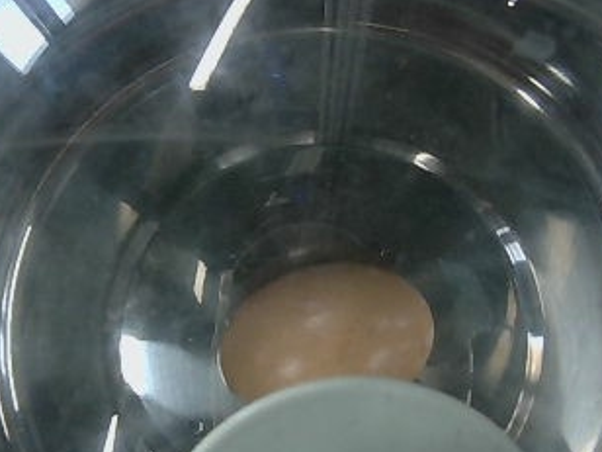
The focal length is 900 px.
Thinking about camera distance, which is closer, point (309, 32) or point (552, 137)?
point (309, 32)

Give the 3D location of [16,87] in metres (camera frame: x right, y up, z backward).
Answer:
(-0.059, 0.029, -0.189)

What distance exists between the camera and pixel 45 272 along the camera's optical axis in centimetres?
24.6

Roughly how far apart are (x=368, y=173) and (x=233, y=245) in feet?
0.150

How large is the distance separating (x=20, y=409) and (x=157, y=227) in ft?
0.210

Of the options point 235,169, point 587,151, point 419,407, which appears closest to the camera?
point 419,407

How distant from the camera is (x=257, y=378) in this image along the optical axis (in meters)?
0.243

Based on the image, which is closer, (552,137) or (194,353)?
(552,137)

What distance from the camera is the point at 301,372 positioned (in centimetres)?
24.0

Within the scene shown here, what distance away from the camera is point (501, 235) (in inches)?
10.66

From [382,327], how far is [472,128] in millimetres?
61

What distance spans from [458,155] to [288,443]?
0.447 feet

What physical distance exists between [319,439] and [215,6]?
100mm

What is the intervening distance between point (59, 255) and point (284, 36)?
3.42 inches

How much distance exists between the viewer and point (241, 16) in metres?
0.205

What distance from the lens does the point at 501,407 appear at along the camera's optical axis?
0.901ft

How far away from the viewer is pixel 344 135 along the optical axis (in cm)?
26.0

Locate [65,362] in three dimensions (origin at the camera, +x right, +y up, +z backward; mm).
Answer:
(-68, -40, -260)

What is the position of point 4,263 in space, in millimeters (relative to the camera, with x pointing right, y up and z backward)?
(-75, -9, -229)

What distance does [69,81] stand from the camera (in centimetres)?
19.8

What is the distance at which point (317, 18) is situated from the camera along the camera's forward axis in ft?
0.698

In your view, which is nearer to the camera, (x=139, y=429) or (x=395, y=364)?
(x=395, y=364)

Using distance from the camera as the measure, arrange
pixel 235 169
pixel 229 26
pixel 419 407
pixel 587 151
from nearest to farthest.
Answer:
pixel 419 407
pixel 229 26
pixel 587 151
pixel 235 169
